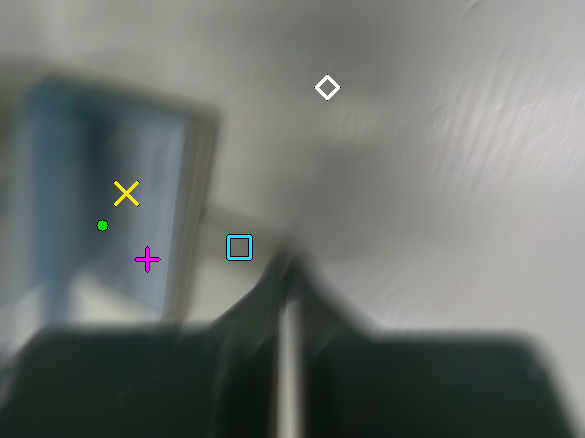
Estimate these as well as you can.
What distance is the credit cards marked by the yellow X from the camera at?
15.3 cm.

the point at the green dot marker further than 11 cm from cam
Yes

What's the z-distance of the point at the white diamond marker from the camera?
13.0 cm.

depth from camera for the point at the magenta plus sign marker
Its depth is about 16.0 cm.

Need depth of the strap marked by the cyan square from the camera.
About 15.9 cm from the camera.

